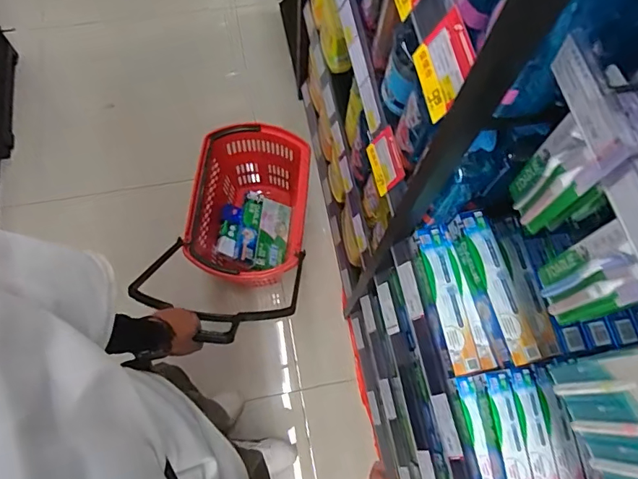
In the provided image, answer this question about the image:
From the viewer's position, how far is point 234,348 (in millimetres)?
1379

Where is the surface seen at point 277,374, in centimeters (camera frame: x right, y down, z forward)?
(-13.1, 42.0, 144.1)

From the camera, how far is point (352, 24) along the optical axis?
0.929m

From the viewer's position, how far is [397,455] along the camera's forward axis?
1125 mm

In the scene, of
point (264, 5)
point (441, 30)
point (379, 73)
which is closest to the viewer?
point (441, 30)

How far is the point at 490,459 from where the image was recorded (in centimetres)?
65.3

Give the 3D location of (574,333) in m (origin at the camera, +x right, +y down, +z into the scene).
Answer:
(0.395, 0.146, 0.718)

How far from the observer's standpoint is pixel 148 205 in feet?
5.367

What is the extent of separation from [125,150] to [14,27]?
21.27 inches

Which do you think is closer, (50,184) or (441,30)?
(441,30)

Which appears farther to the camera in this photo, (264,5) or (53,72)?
(264,5)

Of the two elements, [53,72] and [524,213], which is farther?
[53,72]

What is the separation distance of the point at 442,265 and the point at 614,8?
0.434 m

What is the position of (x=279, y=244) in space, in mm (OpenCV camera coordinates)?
(-126, 15, 1459)

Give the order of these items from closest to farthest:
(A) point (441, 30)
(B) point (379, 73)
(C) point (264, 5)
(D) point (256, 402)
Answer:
(A) point (441, 30), (B) point (379, 73), (D) point (256, 402), (C) point (264, 5)

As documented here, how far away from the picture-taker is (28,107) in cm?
168.5

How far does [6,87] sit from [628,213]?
194.1cm

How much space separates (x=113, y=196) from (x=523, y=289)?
1393 millimetres

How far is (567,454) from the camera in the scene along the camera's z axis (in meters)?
0.621

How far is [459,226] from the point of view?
0.721 meters

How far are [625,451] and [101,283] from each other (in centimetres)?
57.0

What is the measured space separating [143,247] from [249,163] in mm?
476

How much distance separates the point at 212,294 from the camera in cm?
134.0
